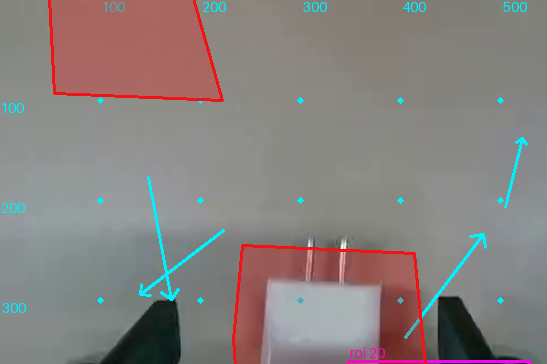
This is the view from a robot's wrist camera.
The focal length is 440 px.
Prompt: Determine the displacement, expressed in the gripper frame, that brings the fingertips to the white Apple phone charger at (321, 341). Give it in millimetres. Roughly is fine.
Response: 3 millimetres right, 13 millimetres down, 3 millimetres back

